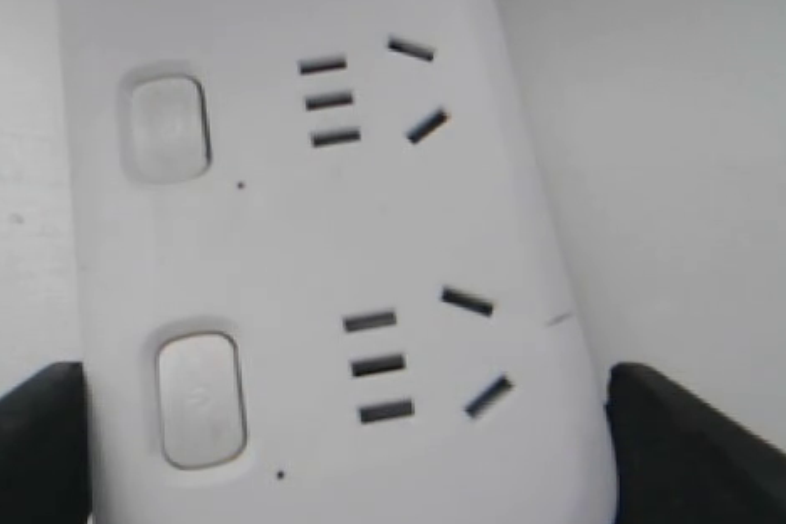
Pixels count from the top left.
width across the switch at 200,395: 1.1cm
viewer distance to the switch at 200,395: 10.8cm
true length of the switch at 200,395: 1.7cm
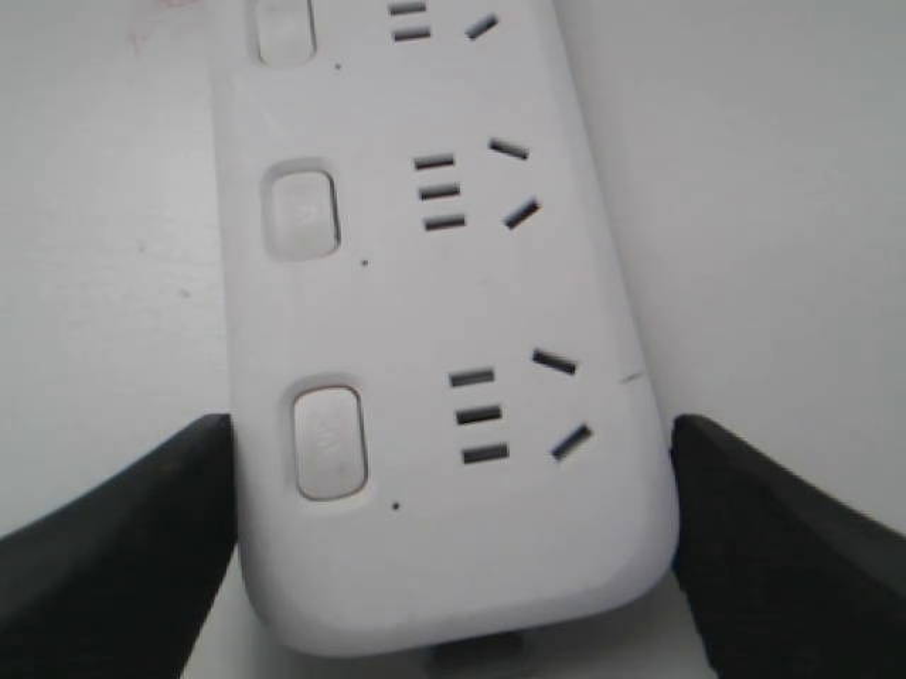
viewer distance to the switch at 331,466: 10.8cm
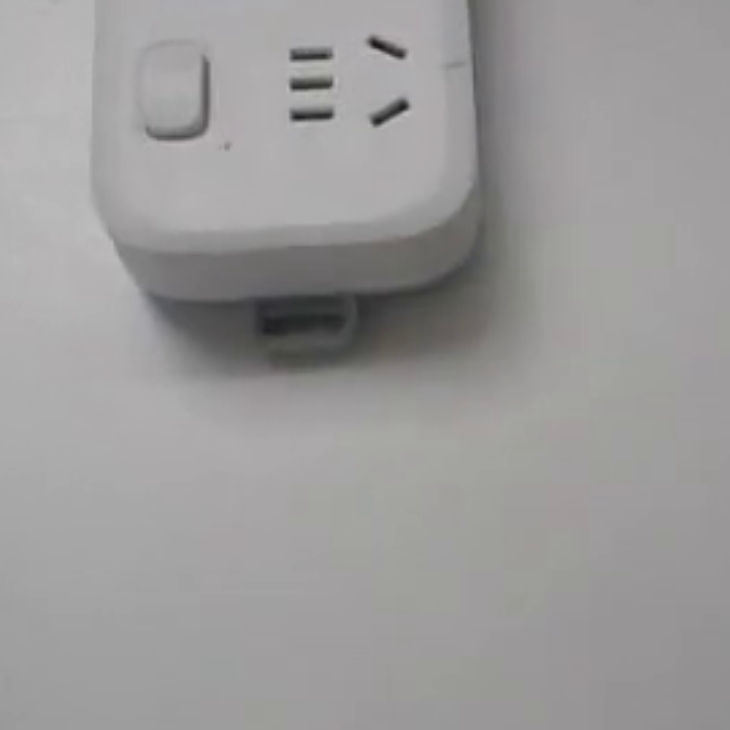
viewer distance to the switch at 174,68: 24.4cm
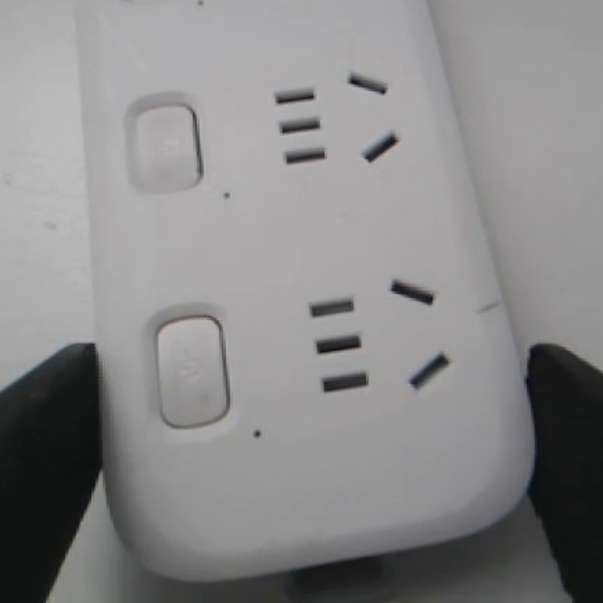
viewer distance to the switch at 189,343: 11.1cm
